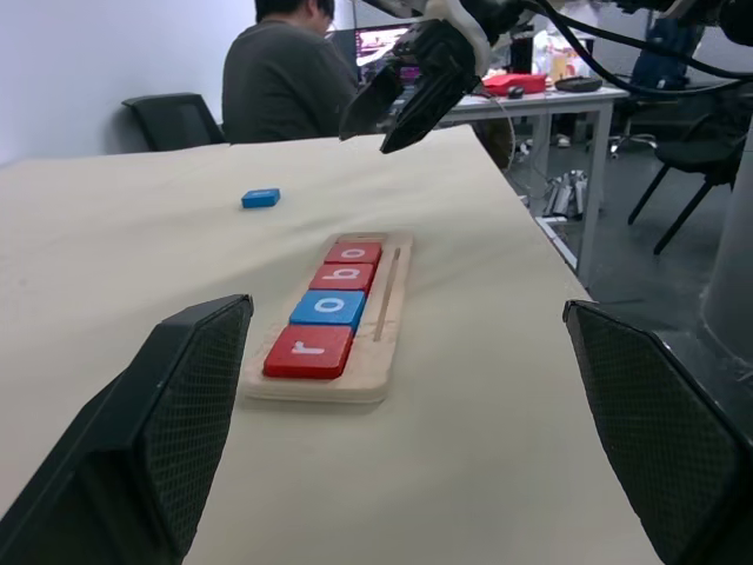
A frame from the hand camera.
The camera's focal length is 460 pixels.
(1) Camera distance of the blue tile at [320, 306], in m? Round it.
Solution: 0.22 m
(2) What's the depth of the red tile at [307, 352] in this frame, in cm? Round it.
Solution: 18 cm
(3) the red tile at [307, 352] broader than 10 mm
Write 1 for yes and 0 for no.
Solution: 1
